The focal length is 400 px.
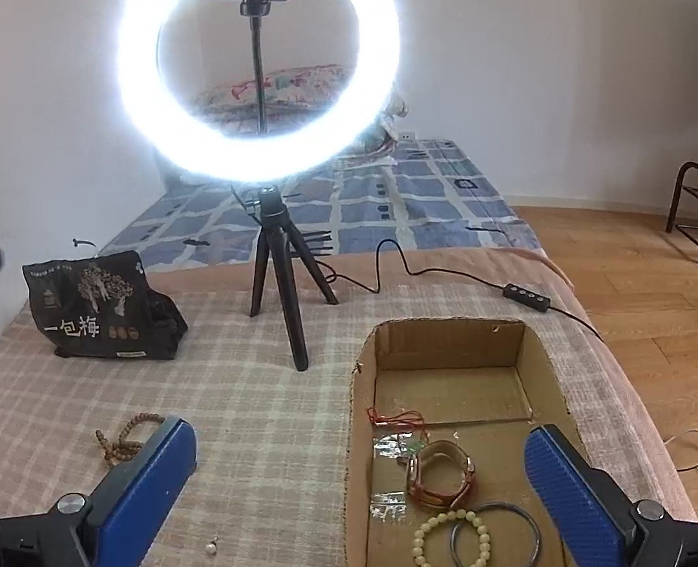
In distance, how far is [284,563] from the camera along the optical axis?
24.6 centimetres

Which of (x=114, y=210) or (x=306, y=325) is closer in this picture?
(x=306, y=325)

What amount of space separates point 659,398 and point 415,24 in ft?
4.998

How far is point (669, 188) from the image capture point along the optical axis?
152.8 centimetres

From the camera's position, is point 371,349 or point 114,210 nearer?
point 371,349

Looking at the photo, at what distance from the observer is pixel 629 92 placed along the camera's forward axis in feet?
4.376

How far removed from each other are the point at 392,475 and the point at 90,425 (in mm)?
342

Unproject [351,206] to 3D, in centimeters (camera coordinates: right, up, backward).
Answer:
(0.6, 17.7, -91.0)

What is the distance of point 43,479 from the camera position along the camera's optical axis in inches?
11.66

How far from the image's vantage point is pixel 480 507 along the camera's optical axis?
265 mm

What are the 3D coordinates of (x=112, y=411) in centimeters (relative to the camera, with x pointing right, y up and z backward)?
(-27.7, -14.5, -38.9)

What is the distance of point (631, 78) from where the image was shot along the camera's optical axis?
4.256 feet

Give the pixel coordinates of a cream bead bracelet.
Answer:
[451,545]

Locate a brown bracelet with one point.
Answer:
(441, 477)

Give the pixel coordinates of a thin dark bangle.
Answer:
[496, 542]

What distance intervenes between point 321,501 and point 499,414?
18.2 cm

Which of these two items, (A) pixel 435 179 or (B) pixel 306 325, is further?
(A) pixel 435 179

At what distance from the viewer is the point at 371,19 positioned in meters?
0.299

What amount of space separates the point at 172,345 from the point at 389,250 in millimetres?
399

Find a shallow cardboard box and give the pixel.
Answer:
(364, 438)

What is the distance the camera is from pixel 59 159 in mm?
696
